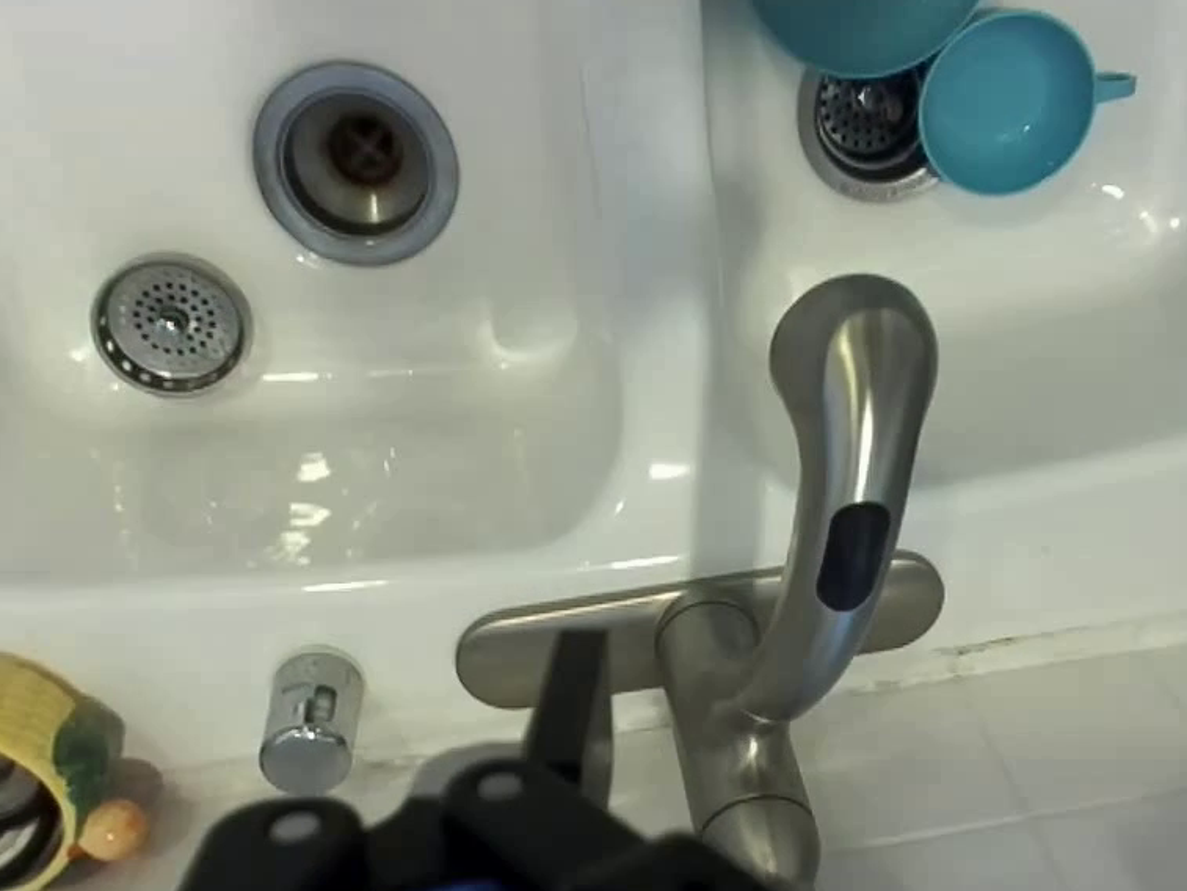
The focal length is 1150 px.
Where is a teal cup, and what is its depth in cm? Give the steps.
Pixel: (1012, 94)
Edge pixels: (947, 41), (1070, 158)
Size in the image = √((1070 − 947)² + (158 − 41)²) = 170 px
Real size ≈ 9.7 cm
Depth = focal length × real size / size in the image = 1150 × 9.7 / 170 = 65.6 cm
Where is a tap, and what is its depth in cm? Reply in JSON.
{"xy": [747, 680], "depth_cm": 44.9}
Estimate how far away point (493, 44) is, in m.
0.627
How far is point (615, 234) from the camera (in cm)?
53.3
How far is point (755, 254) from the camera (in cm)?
70.1
